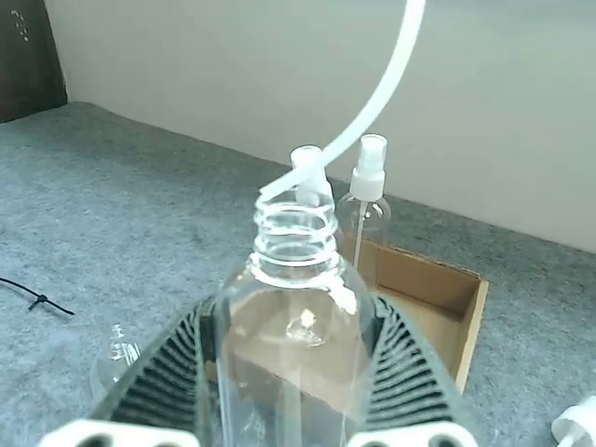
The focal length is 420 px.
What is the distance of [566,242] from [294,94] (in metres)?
0.342

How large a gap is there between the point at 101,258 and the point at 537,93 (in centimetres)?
42.3

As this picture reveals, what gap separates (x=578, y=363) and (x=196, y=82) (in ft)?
1.721

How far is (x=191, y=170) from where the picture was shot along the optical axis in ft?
1.725

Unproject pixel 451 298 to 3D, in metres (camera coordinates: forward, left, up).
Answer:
(0.332, -0.112, -0.059)

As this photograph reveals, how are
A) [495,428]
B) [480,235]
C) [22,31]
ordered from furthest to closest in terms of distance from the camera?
1. [22,31]
2. [480,235]
3. [495,428]

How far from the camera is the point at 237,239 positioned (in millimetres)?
409

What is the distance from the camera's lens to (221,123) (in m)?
0.582

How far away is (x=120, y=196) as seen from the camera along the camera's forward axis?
46.3 centimetres

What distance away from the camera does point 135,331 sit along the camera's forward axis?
0.307m

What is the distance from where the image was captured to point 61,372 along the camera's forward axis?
0.275 meters

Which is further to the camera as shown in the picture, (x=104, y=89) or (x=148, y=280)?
(x=104, y=89)

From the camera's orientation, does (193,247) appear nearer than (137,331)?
No

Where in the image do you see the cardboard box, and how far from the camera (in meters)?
[448, 280], 0.326 meters

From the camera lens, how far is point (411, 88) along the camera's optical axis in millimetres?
440

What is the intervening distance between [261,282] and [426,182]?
405 millimetres

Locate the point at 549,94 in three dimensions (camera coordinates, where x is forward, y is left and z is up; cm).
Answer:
(38.5, -22.0, 11.8)

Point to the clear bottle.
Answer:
(293,280)

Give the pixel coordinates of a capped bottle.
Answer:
[366, 199]

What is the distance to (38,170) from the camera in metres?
0.503
